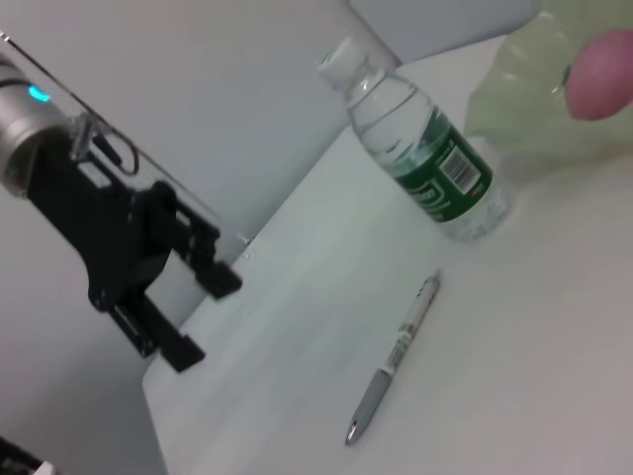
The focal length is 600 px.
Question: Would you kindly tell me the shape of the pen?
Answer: Long, thin and straight

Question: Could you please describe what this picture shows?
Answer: A black robot gripper is seen beside a white table holding a plastic bottle with a green label, a pen, and a pale green bowl-like container with a pink, rounded object.

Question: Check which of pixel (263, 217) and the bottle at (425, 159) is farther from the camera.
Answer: pixel (263, 217)

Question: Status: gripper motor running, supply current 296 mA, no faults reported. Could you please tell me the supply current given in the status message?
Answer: The supply current is 296 mA.

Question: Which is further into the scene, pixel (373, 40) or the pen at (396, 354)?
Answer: pixel (373, 40)

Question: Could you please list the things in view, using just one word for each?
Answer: Gripper, bottle, pen, table, container, fruit

